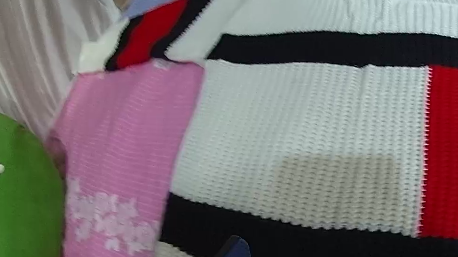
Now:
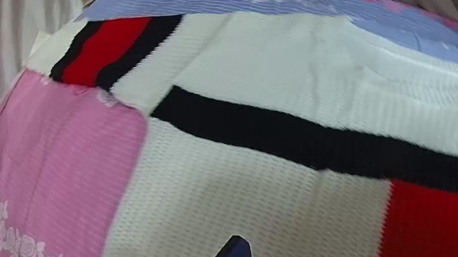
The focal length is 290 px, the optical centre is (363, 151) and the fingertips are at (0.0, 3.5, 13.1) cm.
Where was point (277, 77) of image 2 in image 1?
[313, 6]
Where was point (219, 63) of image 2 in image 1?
[260, 9]
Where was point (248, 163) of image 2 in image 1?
[298, 73]
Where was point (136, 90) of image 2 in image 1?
[189, 48]
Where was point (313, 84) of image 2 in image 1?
[346, 6]
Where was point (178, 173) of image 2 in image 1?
[237, 94]
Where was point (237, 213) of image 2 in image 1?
[292, 112]
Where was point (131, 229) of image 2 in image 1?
[198, 148]
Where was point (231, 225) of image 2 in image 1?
[287, 122]
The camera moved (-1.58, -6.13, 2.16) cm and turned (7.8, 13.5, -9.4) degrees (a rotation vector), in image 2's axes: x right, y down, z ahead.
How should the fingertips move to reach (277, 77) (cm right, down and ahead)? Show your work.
Match in image 1: (313, 6)
Lens distortion: too large to triangulate
Estimated depth ~ 27.4 cm
Right of the camera ~ -8.6 cm
Down from the camera ~ -7.5 cm
Offset = (right, down, depth) - fingertips = (-8.6, -7.5, 27.4) - (0.0, 3.5, 13.1) = (-8.6, -11.0, 14.3) cm
If I closed now, would that point be between the fingertips? no
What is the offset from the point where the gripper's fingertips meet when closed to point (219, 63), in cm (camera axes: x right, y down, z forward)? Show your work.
Match in image 1: (260, 9)
Lens distortion: too large to triangulate
Estimated depth ~ 26.2 cm
Right of the camera ~ -14.8 cm
Down from the camera ~ -9.1 cm
Offset = (right, down, depth) - fingertips = (-14.8, -9.1, 26.2) - (0.0, 3.5, 13.1) = (-14.8, -12.6, 13.1) cm
If I closed now, would that point be between the fingertips? no
